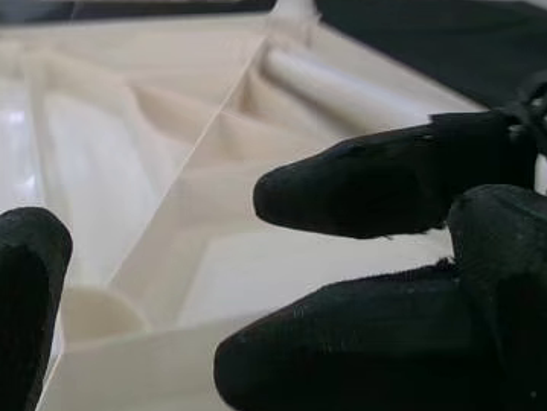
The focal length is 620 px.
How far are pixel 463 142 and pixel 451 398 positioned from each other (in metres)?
0.08

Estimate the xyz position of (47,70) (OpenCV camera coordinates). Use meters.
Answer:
(-0.181, -0.108, 0.483)

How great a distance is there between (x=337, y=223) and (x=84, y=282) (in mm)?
129

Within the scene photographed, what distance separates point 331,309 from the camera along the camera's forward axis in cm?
11.5

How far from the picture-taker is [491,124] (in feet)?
0.56

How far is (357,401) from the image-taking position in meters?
0.11

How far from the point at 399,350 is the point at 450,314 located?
10 millimetres

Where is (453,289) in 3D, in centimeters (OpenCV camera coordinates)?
(3.1, 1.4, 11.1)

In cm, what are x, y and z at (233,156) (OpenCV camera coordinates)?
(-2.4, -3.0, 37.3)

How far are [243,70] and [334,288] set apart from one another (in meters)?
0.41

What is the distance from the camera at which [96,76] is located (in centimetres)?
45.5

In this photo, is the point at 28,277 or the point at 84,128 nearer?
the point at 28,277

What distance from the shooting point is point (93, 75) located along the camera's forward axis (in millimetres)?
458

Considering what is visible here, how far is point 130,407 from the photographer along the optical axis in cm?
20.9

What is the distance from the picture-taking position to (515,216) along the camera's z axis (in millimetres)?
86

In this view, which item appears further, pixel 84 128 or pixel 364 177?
pixel 84 128

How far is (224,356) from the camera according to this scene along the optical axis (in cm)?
12.0

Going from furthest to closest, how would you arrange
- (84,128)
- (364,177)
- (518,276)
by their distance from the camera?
1. (84,128)
2. (364,177)
3. (518,276)

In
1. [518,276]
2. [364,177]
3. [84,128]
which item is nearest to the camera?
[518,276]

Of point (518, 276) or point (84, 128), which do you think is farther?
point (84, 128)

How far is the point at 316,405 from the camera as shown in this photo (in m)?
0.11

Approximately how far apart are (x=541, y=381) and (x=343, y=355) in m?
0.04

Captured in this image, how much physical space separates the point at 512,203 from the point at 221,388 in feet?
0.21
